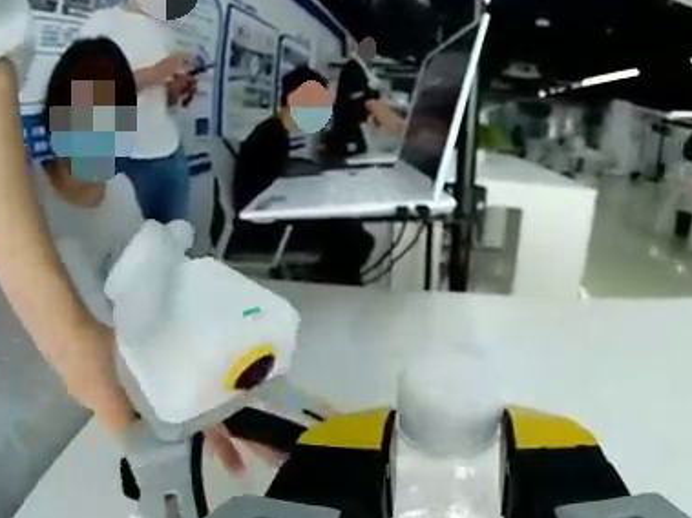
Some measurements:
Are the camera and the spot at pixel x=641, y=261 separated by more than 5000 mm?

Nope.

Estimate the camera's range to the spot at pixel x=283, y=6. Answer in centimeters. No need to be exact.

324

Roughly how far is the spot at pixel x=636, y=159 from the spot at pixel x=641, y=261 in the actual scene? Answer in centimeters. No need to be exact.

174

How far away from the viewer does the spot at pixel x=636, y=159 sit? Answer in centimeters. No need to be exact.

365

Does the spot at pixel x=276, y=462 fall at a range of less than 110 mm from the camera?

Nope.

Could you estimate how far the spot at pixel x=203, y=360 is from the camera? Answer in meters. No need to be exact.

0.13

